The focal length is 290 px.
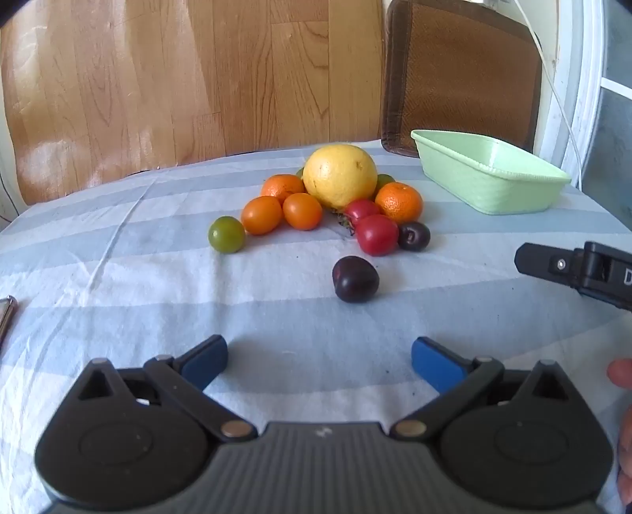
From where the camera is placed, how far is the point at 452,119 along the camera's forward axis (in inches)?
18.04

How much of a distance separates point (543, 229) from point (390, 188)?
18.6 centimetres

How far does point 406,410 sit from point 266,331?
3.38 inches

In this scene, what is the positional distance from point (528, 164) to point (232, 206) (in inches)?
15.37

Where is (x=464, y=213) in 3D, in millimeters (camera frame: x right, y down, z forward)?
(143, -59, 268)

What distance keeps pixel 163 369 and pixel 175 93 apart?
0.472m

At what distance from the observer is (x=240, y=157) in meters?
0.436

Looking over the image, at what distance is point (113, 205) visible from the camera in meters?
0.305

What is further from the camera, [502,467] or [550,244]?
[550,244]

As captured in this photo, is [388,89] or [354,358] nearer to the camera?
[354,358]

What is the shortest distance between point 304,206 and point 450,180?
0.179 metres

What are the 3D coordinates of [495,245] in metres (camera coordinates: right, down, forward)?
(0.151, -0.023, 0.225)

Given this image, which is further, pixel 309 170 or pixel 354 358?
pixel 309 170

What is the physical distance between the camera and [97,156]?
15.38 inches

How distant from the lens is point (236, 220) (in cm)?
21.1

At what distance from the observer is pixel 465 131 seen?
1.562ft

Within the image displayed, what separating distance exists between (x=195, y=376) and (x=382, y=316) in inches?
4.26

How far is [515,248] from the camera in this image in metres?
0.223

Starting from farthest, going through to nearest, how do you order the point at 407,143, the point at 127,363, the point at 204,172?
the point at 407,143, the point at 204,172, the point at 127,363

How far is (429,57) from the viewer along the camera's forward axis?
1.230 ft

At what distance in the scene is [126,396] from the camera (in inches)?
2.46

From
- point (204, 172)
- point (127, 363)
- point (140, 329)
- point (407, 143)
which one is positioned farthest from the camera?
point (407, 143)

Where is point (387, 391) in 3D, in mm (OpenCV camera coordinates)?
(31, 58, 133)
